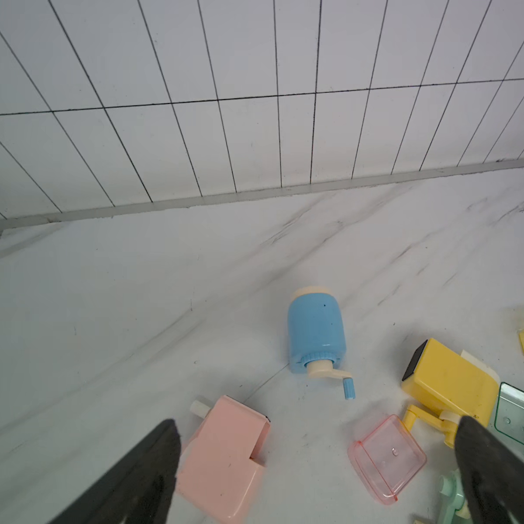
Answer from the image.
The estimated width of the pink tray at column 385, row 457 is 62 mm.
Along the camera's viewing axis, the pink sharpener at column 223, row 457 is 245 mm out.
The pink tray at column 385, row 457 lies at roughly 273 mm from the camera.
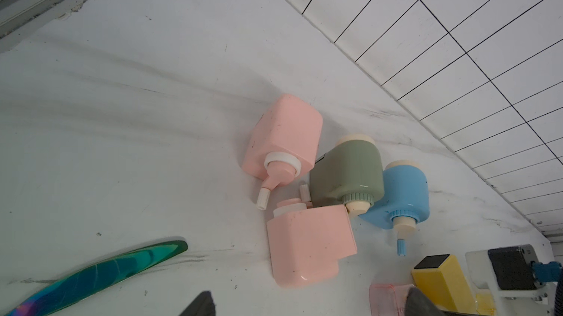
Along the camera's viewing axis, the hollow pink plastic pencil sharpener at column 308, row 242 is 233 mm out.
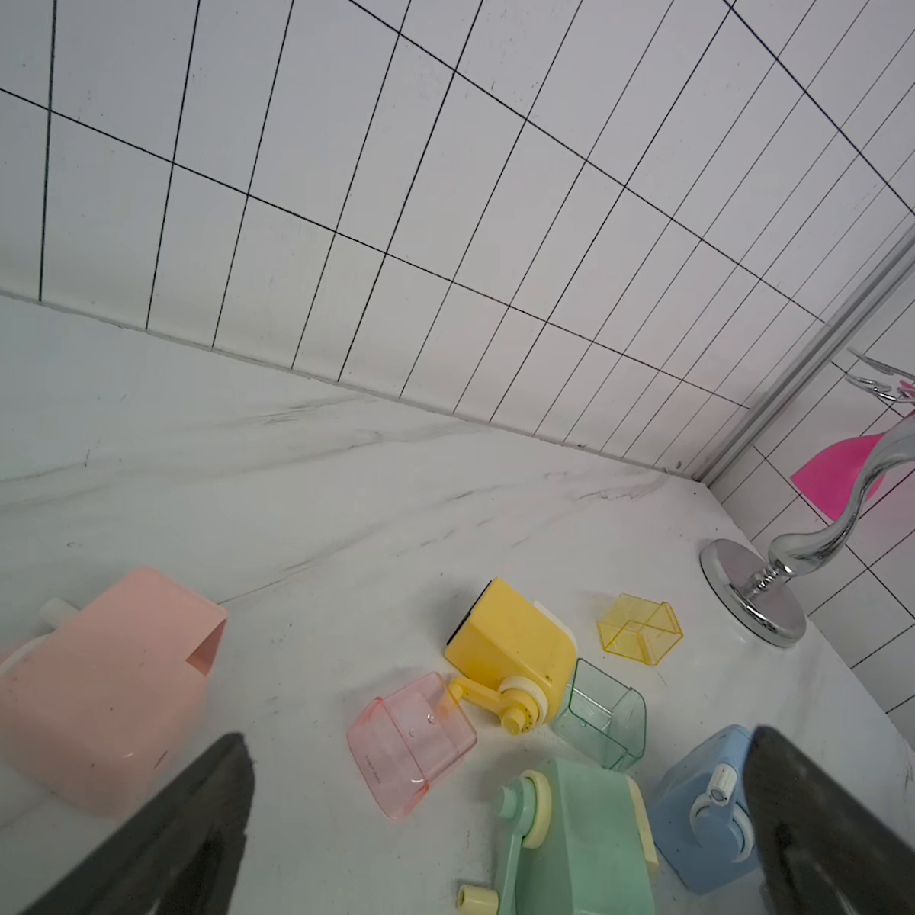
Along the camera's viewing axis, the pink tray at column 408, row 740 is 281 mm out.
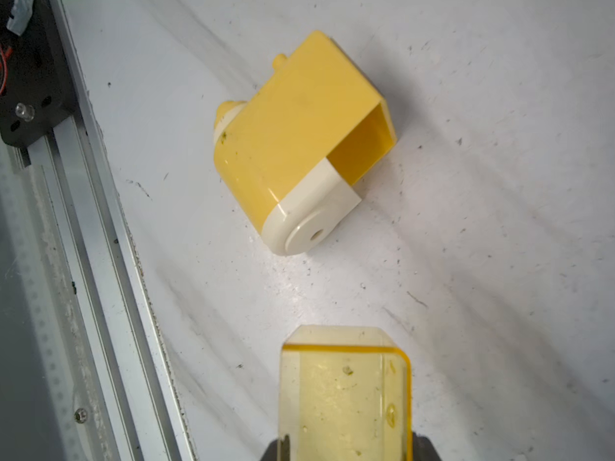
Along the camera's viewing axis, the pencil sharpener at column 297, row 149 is 150 mm out.
